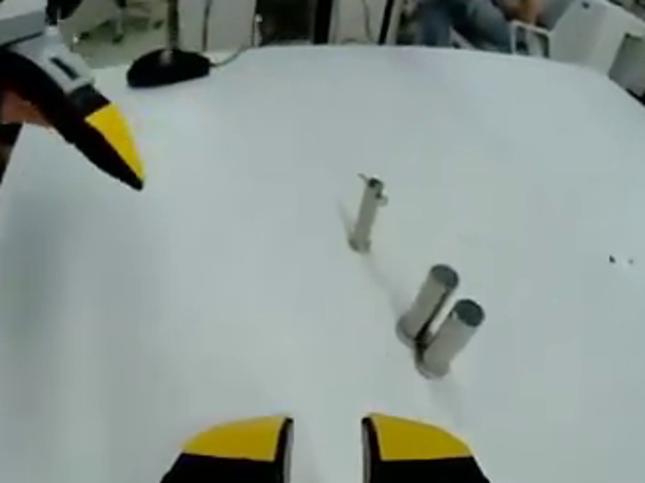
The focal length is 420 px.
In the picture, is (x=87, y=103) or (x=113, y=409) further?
(x=113, y=409)

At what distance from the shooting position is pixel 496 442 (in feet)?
0.76

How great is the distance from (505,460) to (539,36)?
7.125ft

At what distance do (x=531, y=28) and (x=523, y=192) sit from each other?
6.001ft

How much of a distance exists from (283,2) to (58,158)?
2185 mm

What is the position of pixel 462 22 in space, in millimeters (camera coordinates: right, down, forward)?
(689, -1063, 1766)

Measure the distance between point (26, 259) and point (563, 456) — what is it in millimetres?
430

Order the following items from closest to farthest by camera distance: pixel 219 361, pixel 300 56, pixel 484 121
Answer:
pixel 219 361
pixel 484 121
pixel 300 56

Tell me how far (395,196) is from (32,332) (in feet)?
1.06

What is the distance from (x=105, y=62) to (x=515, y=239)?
2.52 m

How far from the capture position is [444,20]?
5.915 feet

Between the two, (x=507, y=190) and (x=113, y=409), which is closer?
(x=113, y=409)

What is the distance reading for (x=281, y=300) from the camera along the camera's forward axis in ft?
0.95

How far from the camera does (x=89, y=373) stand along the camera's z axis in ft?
0.76

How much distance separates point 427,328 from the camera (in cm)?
26.9

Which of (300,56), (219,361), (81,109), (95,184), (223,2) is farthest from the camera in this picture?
(223,2)

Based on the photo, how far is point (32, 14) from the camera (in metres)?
0.17

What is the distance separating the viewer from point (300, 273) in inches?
12.15

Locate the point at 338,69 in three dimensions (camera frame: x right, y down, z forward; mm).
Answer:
(23, -239, 550)

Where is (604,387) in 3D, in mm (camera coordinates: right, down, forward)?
(224, 116, 263)

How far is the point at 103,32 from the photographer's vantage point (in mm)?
2391

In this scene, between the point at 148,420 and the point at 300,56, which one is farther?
the point at 300,56

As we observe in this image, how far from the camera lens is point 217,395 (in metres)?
0.24
